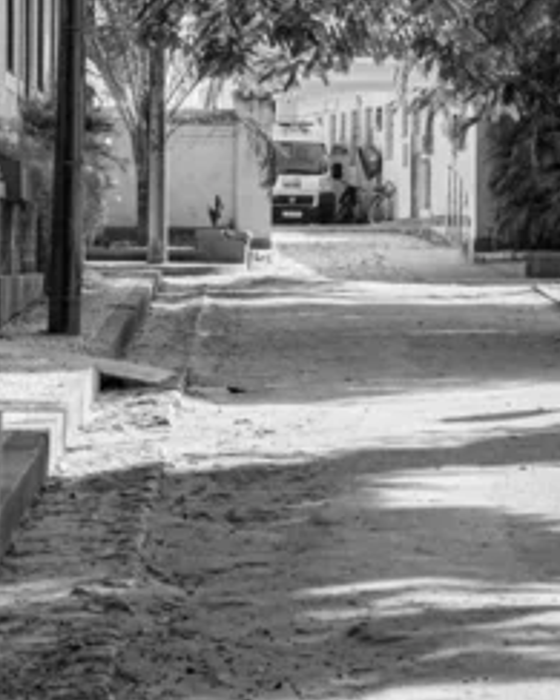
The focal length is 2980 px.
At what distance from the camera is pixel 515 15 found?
27039 millimetres

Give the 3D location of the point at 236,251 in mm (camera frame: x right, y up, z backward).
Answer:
(-655, 1508, -45294)

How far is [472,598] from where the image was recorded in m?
10.9

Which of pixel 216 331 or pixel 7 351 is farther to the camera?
pixel 216 331

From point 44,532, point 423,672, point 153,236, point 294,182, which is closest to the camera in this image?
point 423,672

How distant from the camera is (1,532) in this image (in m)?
11.7

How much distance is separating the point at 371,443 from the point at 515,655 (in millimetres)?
7399

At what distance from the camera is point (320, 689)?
9.18 metres

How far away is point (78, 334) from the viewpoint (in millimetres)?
23858

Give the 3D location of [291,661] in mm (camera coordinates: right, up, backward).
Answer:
(37, -1013, -9706)

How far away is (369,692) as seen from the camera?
907 centimetres

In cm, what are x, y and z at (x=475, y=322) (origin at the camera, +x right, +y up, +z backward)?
(196, 27, -2996)

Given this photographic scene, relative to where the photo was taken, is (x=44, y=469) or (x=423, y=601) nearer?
(x=423, y=601)

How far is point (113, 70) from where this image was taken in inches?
1755

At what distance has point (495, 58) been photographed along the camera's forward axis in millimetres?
34625

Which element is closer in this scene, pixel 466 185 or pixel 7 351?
pixel 7 351

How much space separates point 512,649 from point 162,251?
33.3 m

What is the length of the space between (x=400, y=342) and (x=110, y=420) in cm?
857

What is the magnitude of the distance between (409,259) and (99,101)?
5987 mm

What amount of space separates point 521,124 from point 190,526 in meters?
34.1

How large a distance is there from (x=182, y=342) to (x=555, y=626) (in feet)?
53.2

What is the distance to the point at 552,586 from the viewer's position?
11222 mm

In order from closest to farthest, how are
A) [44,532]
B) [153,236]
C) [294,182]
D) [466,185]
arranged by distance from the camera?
[44,532] < [153,236] < [466,185] < [294,182]
